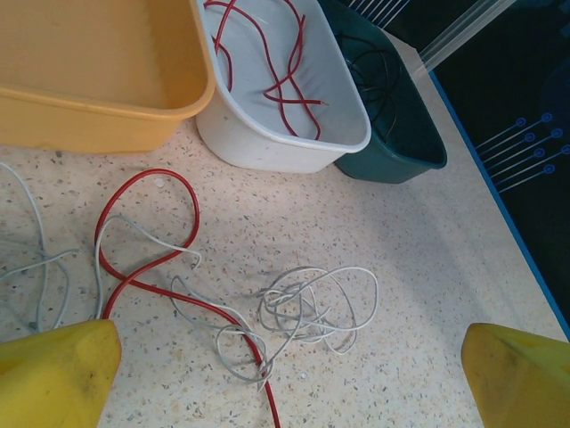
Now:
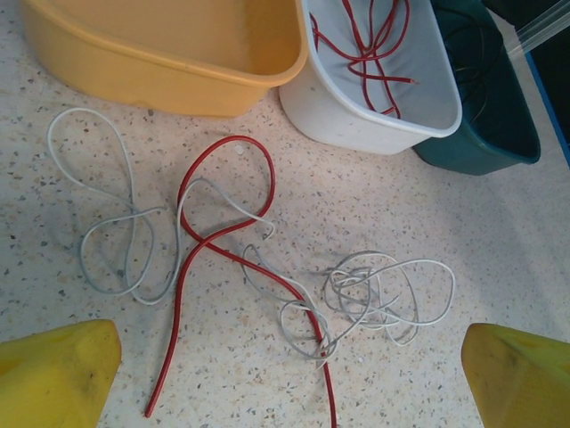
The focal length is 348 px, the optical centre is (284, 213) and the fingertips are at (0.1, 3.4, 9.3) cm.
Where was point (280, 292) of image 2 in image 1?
[213, 319]
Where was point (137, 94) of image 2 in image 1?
[40, 136]
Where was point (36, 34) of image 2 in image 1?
out of view
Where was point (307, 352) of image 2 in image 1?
[248, 377]
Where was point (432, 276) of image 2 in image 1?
[366, 283]
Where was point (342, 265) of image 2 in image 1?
[275, 284]
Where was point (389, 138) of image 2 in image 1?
[308, 158]
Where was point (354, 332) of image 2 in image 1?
[293, 348]
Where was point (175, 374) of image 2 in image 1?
[104, 425]
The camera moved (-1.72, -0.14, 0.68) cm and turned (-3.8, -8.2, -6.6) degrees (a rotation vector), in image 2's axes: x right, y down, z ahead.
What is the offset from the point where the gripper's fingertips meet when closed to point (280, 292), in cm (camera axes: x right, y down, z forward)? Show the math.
Same point in image 1: (213, 319)
Lens distortion: small
Corrected for the turn = (213, 319) rotated by (3.8, 8.2, 6.6) degrees = (255, 287)
Shift in x = 255 - 280 = -25 px
Pixels from centre = 255 - 284 = -29 px
Depth = (focal length · move right - pixels from centre · move ahead) / shift = (348 · (-1.72) - (-29) · 0.68) / (-25) = (-598.56 - (-19.72)) / (-25) = -578.84 / (-25) = 23.2 cm
Right of the camera = (x - centre x) · depth / focal length = (280 - 284) · 23.2 / 348 = -0.3 cm
Down from the camera = (y - centre y) · depth / focal length = (292 - 213) · 23.2 / 348 = 5.3 cm
Offset = (right, down, depth) - fingertips = (-0.3, 5.3, 23.2) - (0.1, 3.4, 9.3) = (-0.4, 1.9, 13.9) cm
Between the fingers? no
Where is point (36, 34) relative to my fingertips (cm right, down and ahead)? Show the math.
Same point in image 1: out of view, so can't triangulate
Estimated depth ≈ 16.7 cm
Right of the camera ≈ -12.1 cm
Down from the camera ≈ -8.7 cm
Offset = (right, down, depth) - fingertips = (-12.1, -8.7, 16.7) - (0.1, 3.4, 9.3) = (-12.2, -12.1, 7.4) cm
Between the fingers? no
